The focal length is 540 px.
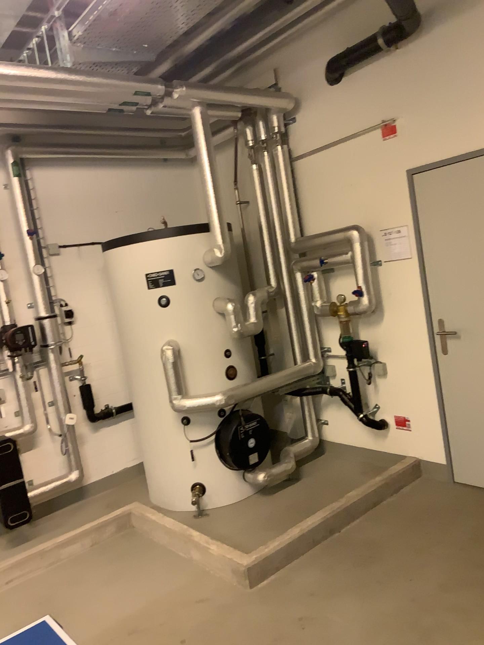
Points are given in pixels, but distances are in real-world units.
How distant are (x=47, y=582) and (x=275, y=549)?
4.38 feet

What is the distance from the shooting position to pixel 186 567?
3.01 meters

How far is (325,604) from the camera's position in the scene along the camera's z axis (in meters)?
2.50

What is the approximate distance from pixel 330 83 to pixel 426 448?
253cm

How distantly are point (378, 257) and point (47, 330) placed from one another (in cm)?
249

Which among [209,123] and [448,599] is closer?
[448,599]

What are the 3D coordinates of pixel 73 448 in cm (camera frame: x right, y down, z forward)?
(-133, 106, 426)

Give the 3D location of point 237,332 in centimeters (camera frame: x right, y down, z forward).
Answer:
(-3, 12, 381)

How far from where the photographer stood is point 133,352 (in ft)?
12.4

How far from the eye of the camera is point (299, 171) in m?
4.03

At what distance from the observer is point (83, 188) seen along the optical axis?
4410 millimetres

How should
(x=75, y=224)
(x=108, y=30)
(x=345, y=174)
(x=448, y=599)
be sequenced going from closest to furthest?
(x=448, y=599), (x=108, y=30), (x=345, y=174), (x=75, y=224)

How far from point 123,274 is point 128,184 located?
1.32 m

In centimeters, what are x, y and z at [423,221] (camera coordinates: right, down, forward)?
(113, -58, 331)

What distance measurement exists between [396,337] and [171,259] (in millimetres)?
1615

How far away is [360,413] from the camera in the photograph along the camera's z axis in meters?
4.05

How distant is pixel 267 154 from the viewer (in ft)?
13.4

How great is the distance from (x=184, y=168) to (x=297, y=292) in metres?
1.72

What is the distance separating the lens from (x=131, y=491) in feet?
14.0

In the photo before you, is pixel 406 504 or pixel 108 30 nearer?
pixel 108 30

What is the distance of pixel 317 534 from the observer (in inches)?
121

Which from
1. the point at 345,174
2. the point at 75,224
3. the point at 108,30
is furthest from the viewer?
the point at 75,224
